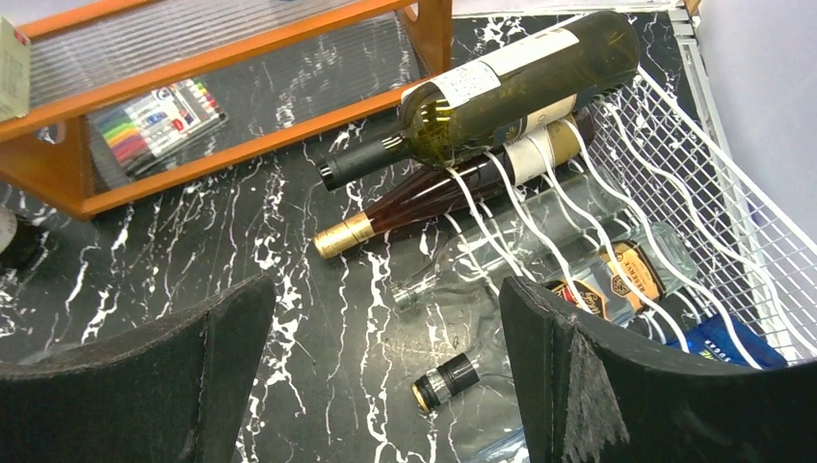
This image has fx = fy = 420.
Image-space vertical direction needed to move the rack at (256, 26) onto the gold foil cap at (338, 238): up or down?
down
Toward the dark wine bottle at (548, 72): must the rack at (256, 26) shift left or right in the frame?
right
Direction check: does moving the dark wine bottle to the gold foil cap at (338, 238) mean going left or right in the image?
left
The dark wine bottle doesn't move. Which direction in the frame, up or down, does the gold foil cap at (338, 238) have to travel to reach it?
up
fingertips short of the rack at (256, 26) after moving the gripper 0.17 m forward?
yep
